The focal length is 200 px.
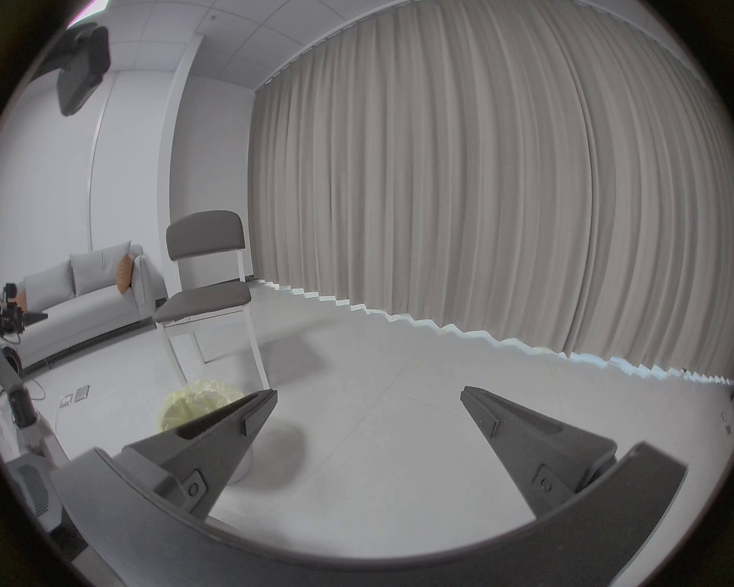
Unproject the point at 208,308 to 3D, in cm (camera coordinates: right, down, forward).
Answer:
(-54.6, 5.0, 57.0)

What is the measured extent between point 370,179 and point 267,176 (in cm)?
152.1

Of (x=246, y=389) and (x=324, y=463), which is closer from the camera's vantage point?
(x=324, y=463)

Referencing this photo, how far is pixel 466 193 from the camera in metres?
1.04

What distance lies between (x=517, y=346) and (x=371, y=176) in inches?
60.99

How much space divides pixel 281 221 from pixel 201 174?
4.302 feet

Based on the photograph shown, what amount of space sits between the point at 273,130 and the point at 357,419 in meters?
2.89

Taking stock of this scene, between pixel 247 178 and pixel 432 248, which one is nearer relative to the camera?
pixel 432 248

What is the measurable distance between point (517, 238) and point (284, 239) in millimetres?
2114

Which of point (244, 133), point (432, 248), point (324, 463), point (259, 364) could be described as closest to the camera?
point (324, 463)

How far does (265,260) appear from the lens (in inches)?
93.89

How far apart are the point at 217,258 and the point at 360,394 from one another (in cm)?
253.7

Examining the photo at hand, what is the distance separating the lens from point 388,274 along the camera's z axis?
1.46 m

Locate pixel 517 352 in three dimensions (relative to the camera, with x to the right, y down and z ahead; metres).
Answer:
(0.926, 0.359, 1.016)

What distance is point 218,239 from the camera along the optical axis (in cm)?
81.2

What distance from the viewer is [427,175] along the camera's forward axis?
1.11 metres

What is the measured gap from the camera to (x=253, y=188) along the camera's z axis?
2.25m

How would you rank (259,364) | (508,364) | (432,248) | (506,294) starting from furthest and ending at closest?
(432,248), (506,294), (508,364), (259,364)

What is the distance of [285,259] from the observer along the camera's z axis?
2.13 metres

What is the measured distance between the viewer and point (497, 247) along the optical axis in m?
1.01

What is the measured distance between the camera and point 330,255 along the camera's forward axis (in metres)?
1.81

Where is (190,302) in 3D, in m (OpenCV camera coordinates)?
(-0.661, 0.032, 0.592)

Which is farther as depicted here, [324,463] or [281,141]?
[281,141]
